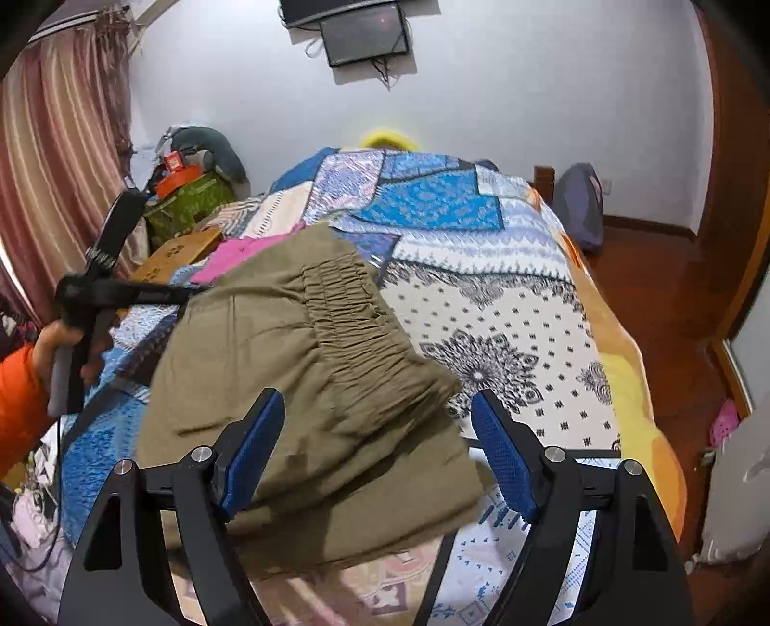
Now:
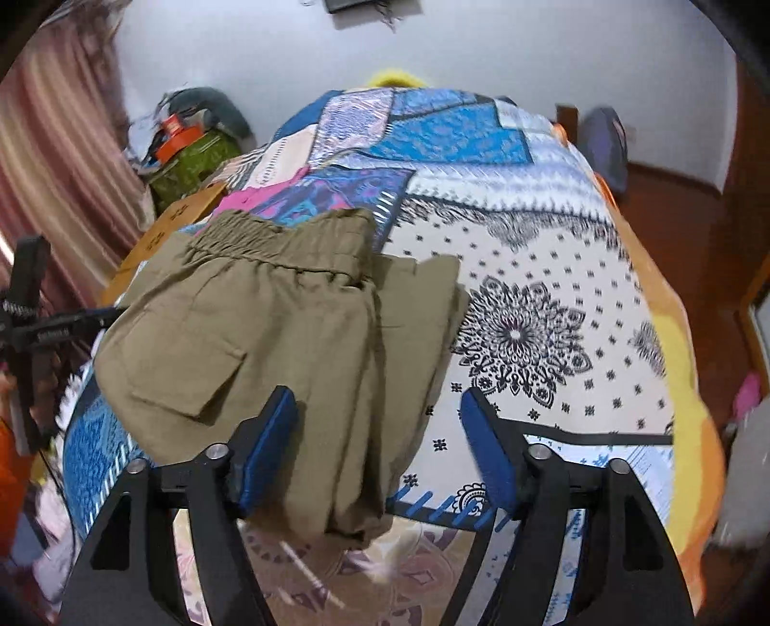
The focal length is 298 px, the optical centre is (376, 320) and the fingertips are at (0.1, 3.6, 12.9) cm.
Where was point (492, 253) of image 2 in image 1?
[462, 310]
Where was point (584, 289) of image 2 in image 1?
[539, 338]
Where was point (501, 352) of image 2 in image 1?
[466, 389]
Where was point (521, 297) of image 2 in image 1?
[485, 346]
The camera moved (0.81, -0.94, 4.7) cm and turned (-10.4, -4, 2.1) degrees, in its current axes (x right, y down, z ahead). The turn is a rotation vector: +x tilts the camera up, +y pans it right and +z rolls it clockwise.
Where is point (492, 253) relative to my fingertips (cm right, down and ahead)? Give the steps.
Match in image 1: (462, 310)
Lens distortion: small
With the camera's turn undone = (462, 310) rotated by (10.4, 4, -2.1) degrees = (486, 250)
Parallax in x = 486 − 492 = -6 px, too small to triangulate
Depth ≈ 23.3 cm
Right of the camera ≈ 9.8 cm
Down from the camera ≈ -5.6 cm
From the fingertips = (right, down, depth) − fingertips = (9.8, -5.6, 23.3) − (0.1, 3.6, 12.9) = (9.7, -9.2, 10.4) cm
Would closing now pinch that exact spot? no
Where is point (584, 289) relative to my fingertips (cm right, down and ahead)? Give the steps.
Match in image 1: (539, 338)
Lens distortion: too large to triangulate
Depth ≈ 18.7 cm
Right of the camera ≈ 16.0 cm
Down from the camera ≈ -2.3 cm
From the fingertips = (right, down, depth) − fingertips = (16.0, -2.3, 18.7) − (0.1, 3.6, 12.9) = (15.9, -5.9, 5.8) cm
Would closing now pinch that exact spot? no
